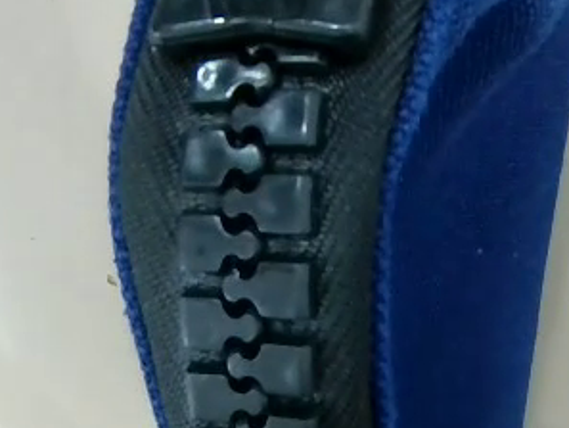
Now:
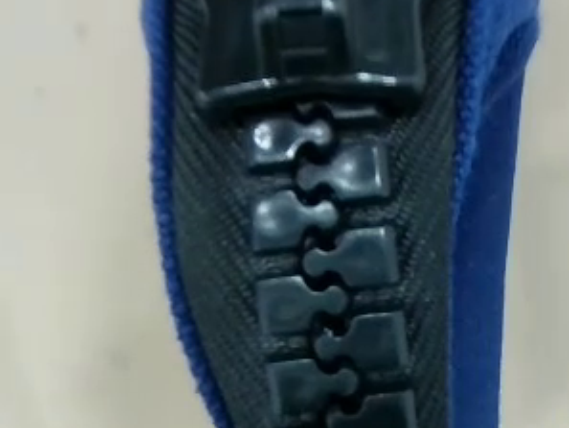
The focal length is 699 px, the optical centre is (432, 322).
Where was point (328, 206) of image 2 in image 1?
moved
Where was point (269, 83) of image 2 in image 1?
on the gripper
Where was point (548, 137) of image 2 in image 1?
out of view
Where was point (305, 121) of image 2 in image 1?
on the gripper
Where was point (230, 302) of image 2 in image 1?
on the gripper
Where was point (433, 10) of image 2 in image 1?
on the gripper
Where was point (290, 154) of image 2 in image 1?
moved
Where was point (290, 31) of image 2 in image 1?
on the gripper
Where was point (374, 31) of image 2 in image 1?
on the gripper
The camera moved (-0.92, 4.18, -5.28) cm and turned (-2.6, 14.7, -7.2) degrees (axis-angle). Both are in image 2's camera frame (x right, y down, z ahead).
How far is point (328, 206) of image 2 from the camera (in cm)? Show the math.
Same point in image 1: it moved, so can't triangulate
Depth by eye ≈ 6.2 cm
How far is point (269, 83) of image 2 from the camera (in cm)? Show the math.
Same point in image 1: it moves with the camera, so can't triangulate
Depth by eye ≈ 5.8 cm
